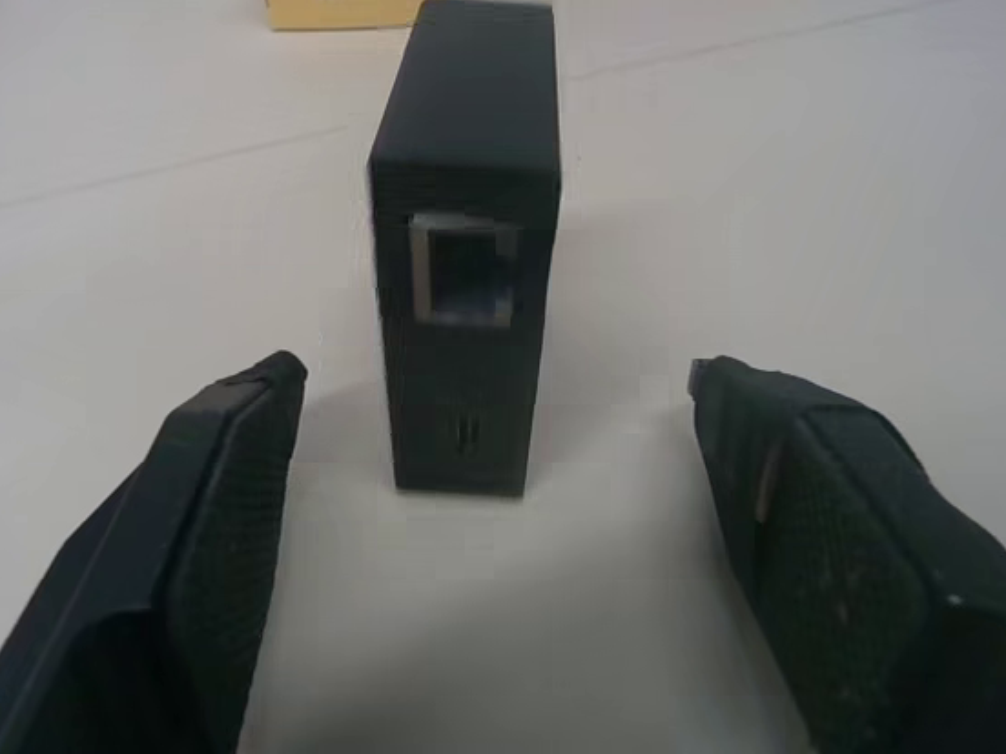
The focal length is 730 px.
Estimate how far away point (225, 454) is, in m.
0.074
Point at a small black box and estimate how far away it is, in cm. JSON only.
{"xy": [467, 235], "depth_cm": 7.3}
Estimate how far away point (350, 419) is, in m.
0.116
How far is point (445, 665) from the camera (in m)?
0.088
